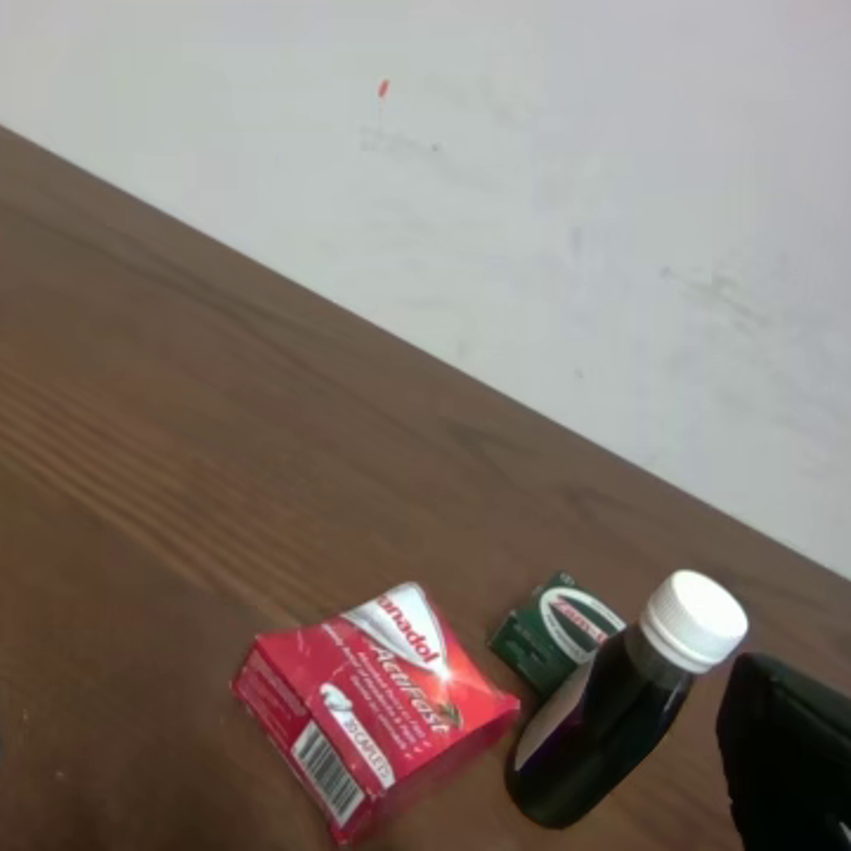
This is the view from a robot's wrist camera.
> How much should the end effector move right or left, up or down, and forward or back to get to the bottle, in m?
Shift 0.095 m to the right, 0.142 m down and 0.130 m forward.
> I need to know which of the red Panadol box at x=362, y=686 and the green packet is closer to the gripper fingertips.
Closer one's the red Panadol box.
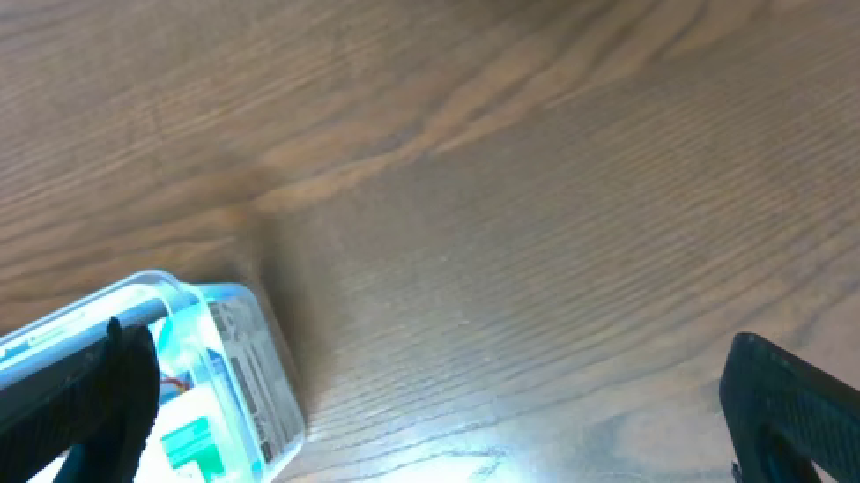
> How much should the end effector move right or left, up or down, and forward or back to get to the container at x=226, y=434, in m?
Shift 0.110 m to the left, 0.175 m down and 0.136 m forward.
